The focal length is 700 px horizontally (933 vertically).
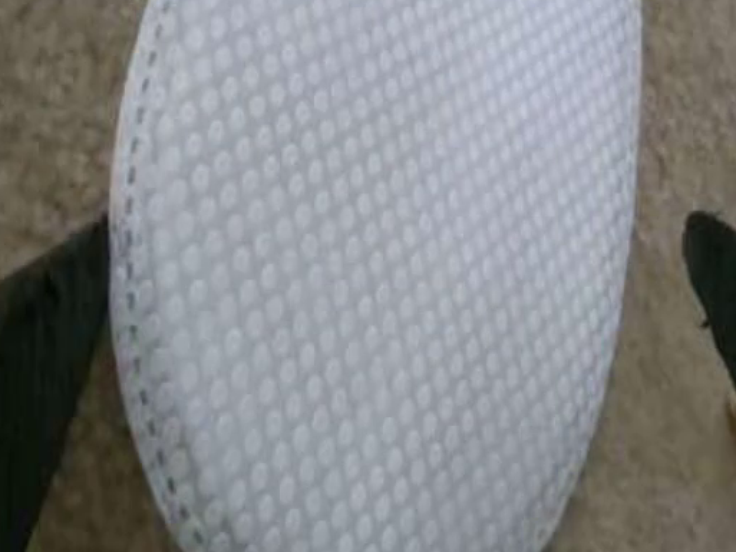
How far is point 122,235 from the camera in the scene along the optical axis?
11.4 cm

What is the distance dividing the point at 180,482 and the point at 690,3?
0.608 feet

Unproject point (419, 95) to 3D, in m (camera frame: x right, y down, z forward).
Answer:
(0.011, -0.029, 0.147)

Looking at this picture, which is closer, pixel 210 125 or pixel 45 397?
pixel 45 397

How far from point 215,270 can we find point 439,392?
49 mm

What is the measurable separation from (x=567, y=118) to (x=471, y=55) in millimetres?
30

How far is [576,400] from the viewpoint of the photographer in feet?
0.525

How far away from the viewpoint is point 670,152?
19.8cm

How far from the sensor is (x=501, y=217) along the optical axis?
0.154 meters

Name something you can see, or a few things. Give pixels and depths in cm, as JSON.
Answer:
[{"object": "slipper", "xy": [393, 158], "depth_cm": 14.1}]

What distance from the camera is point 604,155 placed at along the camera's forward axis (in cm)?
17.5

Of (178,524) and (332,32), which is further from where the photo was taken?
(332,32)

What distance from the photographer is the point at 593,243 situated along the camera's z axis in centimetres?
16.9

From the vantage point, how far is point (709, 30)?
217 mm

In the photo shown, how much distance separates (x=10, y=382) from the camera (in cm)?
8.5

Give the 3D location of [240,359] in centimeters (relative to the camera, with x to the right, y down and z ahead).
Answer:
(-2.2, 1.1, 12.1)

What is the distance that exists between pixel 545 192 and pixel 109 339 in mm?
99

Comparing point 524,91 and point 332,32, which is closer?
point 332,32
